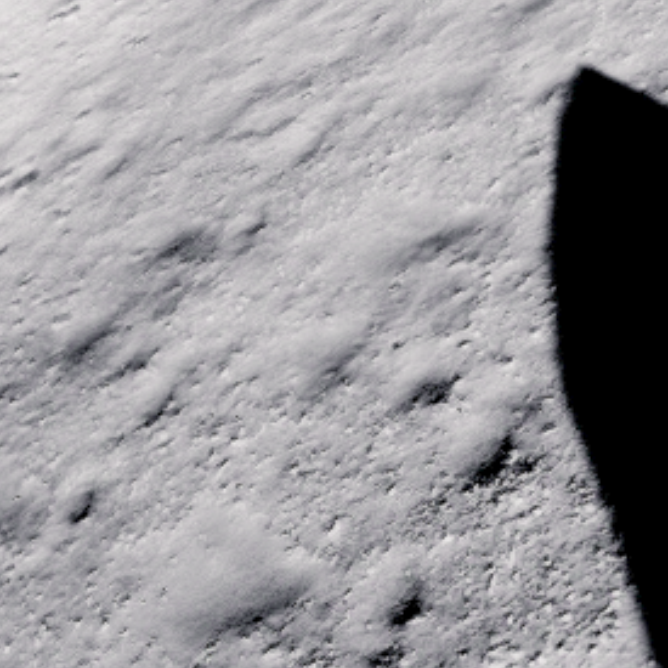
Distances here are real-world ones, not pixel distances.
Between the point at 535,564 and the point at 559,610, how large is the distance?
40cm

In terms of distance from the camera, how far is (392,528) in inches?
245

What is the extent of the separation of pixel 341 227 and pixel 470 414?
3.48 metres

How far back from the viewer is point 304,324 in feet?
27.8

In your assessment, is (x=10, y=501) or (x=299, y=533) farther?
(x=10, y=501)

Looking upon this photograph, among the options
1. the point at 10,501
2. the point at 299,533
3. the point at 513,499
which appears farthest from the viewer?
the point at 10,501

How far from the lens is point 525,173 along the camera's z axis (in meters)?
8.26

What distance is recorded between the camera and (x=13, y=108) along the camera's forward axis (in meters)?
16.5

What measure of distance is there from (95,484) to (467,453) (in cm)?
431

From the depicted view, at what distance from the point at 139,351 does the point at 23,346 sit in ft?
8.23

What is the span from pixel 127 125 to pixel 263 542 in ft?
30.5

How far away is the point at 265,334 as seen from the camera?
28.5ft

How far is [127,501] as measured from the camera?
317 inches

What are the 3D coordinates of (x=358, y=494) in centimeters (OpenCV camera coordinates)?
(22, 140, 662)

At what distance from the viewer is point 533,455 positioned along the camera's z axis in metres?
6.01

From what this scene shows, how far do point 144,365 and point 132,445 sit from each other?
1.22m

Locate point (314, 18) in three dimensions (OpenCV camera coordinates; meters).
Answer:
(-0.26, -4.97, 12.91)

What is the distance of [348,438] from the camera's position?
7095mm

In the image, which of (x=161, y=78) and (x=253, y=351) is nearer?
(x=253, y=351)

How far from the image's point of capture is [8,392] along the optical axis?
10.7 meters

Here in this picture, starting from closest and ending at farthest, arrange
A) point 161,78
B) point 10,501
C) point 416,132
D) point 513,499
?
point 513,499 → point 10,501 → point 416,132 → point 161,78

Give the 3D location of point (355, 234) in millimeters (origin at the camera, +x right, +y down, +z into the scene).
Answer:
(279, -1107, 9051)

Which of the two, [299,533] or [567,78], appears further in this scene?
[567,78]
